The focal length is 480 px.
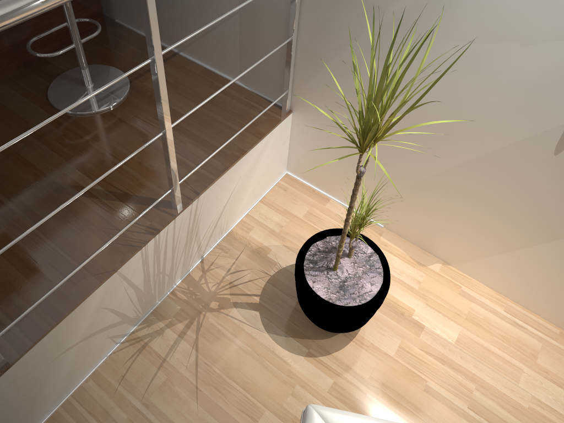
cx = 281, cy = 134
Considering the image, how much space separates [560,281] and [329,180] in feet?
3.63

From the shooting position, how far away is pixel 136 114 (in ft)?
7.53

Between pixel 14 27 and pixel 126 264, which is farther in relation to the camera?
pixel 14 27

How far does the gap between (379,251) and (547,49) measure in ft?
3.19

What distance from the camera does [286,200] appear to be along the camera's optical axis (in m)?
2.55

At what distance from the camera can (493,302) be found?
2.20m

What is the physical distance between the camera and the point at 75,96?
7.65 ft

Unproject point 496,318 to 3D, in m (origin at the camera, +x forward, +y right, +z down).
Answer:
(2.15, 0.95, 0.82)

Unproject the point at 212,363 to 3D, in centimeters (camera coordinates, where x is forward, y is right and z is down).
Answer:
(193, -28, 92)

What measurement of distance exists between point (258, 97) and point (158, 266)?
952 mm

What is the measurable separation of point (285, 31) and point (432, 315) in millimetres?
1417

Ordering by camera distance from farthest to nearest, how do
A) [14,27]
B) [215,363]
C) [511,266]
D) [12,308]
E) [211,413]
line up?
[14,27], [511,266], [215,363], [211,413], [12,308]

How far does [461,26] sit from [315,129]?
3.00 ft

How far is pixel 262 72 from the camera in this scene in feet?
7.76

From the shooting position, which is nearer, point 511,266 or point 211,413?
point 211,413

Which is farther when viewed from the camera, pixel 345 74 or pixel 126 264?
pixel 345 74

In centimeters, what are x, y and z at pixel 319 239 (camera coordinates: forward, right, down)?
(200, 16, 44)

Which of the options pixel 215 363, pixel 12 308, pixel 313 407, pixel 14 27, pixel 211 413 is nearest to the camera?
pixel 313 407

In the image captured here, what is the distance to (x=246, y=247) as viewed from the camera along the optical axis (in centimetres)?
233

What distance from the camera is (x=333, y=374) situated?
1931mm

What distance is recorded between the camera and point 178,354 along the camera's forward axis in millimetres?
1949

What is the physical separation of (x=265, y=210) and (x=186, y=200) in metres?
0.64

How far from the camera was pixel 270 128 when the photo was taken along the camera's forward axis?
2.28 metres
